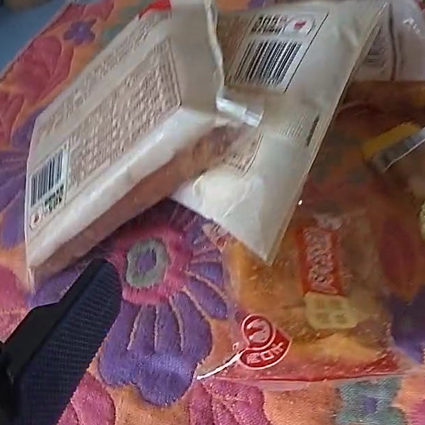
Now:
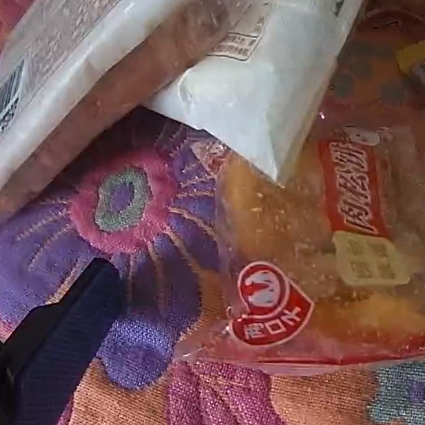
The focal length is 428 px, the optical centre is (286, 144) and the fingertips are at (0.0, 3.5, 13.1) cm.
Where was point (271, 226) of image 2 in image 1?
[263, 289]
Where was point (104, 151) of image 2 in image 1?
[129, 223]
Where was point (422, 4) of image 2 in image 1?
[385, 99]
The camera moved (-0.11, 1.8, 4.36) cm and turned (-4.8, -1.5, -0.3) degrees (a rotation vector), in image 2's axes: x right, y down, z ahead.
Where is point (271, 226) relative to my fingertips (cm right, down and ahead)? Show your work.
In image 1: (263, 289)
Lens distortion: too large to triangulate
Estimated depth ~ 9.8 cm
Right of the camera = (x - centre x) * depth / focal length = (271 - 286) * 9.8 / 428 = -0.3 cm
Down from the camera = (y - centre y) * depth / focal length = (226 - 144) * 9.8 / 428 = 1.9 cm
From the fingertips = (right, down, depth) - fingertips = (-0.3, 1.9, 9.8) - (0.0, 3.5, 13.1) = (-0.3, -1.6, -3.3) cm
If I closed now, would that point be between the fingertips? no
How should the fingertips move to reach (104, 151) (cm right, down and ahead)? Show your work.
In image 1: (129, 223)
Lens distortion: large, but it mostly cancels out here
With the camera's turn undone = (129, 223) rotated by (4.8, 1.5, 0.3) degrees = (143, 185)
Shift in x = 143 - 104 = 39 px
Pixels from centre = 143 - 286 = -143 px
Depth = (focal length * move right - pixels from centre * move ahead) / shift = (428 * (-0.11) - (-143) * 4.36) / 39 = (-47.08 - (-623.48)) / 39 = 576.4 / 39 = 14.8 cm
Right of the camera ~ -6.7 cm
Down from the camera ~ 0.2 cm
From the fingertips = (right, down, depth) - fingertips = (-6.7, 0.2, 14.8) - (0.0, 3.5, 13.1) = (-6.7, -3.3, 1.7) cm
If I closed now, would that point be between the fingertips? no
